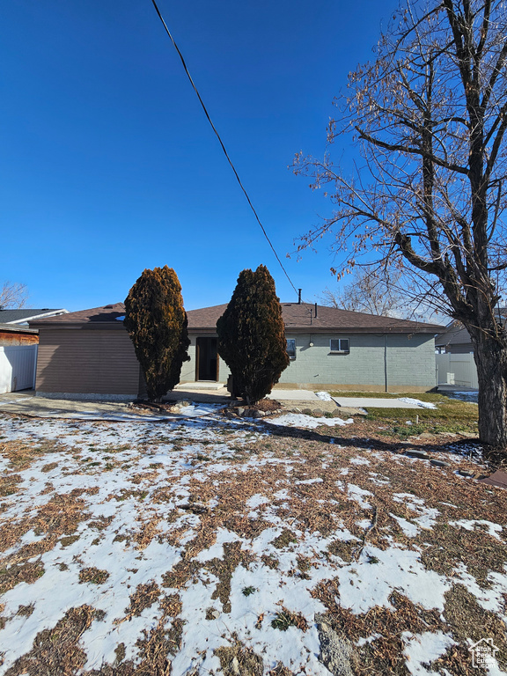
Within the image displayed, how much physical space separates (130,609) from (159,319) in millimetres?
7035

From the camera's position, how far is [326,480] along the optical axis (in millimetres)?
3924

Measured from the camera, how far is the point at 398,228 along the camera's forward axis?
4.46 meters

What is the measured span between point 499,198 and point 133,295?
770cm

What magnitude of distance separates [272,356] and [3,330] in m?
12.2

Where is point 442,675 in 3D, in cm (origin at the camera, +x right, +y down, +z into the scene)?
(91, 163, 156)

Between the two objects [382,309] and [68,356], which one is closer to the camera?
[68,356]

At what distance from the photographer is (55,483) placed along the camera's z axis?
3.63 m

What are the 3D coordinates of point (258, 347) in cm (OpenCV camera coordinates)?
(12, 24, 826)

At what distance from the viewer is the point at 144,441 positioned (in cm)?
547

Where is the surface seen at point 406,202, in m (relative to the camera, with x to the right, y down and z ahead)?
(2.19, -1.95, 4.64)

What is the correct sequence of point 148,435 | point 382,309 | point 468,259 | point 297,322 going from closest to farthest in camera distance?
point 468,259 < point 148,435 < point 297,322 < point 382,309

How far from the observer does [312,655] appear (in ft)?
5.47

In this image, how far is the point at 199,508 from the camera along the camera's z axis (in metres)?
3.15

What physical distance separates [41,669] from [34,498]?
6.80 feet

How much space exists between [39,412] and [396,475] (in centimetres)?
797

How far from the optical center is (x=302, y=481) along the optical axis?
3.89 metres

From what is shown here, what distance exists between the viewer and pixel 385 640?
1747mm

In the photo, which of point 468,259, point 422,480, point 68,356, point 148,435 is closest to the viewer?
point 422,480

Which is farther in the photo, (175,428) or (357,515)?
(175,428)

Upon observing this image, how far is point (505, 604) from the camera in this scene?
6.57 ft

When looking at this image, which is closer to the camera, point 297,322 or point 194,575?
point 194,575

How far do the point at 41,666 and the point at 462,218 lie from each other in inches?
249
